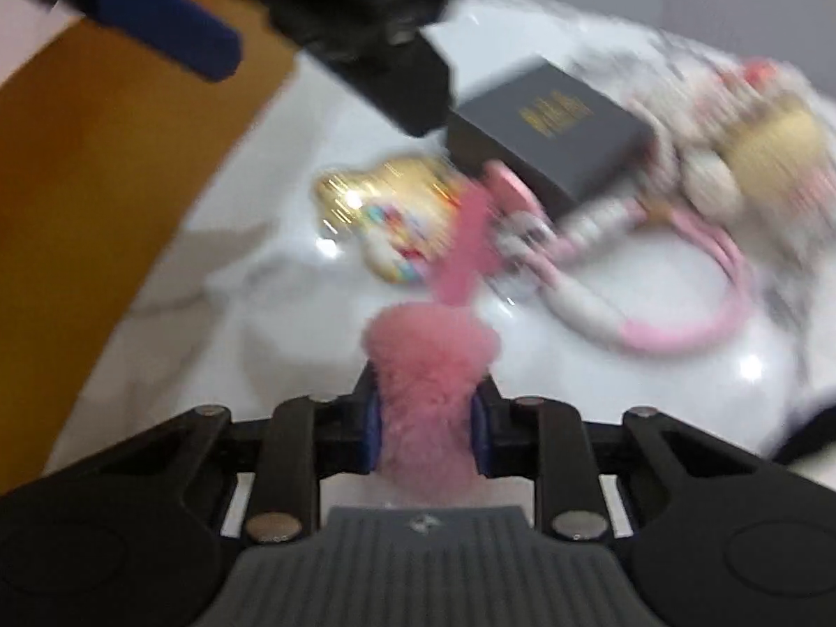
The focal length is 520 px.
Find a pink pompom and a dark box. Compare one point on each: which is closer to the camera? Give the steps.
Pink pompom: at (430, 353), depth ≈ 11.6 cm
Dark box: at (559, 133), depth ≈ 23.3 cm
Depths: 11.6 < 23.3
Closer: pink pompom
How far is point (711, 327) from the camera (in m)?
0.21
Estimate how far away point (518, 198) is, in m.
0.21
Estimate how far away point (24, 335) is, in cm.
15.8
